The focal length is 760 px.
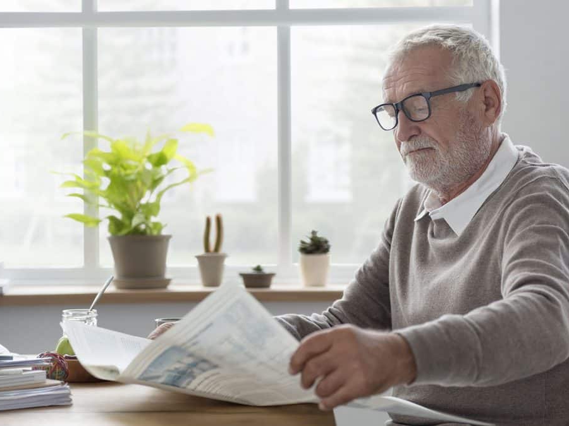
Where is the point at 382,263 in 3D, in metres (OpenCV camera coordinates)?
(0.22, 0.12, 1.74)

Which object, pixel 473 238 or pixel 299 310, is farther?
pixel 299 310

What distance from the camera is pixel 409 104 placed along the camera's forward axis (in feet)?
5.07

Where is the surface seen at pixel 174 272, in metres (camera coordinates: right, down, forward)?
(-0.41, 0.22, 2.84)

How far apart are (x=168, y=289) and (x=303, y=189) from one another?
64cm

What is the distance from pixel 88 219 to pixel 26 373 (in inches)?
61.9

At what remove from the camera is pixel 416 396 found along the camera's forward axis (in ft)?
4.95

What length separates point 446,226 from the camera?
158 cm

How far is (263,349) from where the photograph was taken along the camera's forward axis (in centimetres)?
85

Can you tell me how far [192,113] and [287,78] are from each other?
385 mm

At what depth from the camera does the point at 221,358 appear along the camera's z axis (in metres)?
0.90

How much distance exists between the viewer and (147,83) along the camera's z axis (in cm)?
288

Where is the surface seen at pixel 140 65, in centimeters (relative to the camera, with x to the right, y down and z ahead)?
(-55, -56, 288)

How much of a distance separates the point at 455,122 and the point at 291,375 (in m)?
0.83

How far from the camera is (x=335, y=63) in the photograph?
9.45ft

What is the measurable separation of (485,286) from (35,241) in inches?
77.8

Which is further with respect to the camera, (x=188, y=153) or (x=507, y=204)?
(x=188, y=153)

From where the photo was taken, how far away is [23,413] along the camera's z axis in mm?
1095

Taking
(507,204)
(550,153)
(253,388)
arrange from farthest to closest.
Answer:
(550,153) → (507,204) → (253,388)

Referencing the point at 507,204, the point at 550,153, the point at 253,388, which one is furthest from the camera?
the point at 550,153

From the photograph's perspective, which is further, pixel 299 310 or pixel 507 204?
pixel 299 310

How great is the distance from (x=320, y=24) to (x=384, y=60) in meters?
0.27

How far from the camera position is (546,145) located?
103 inches
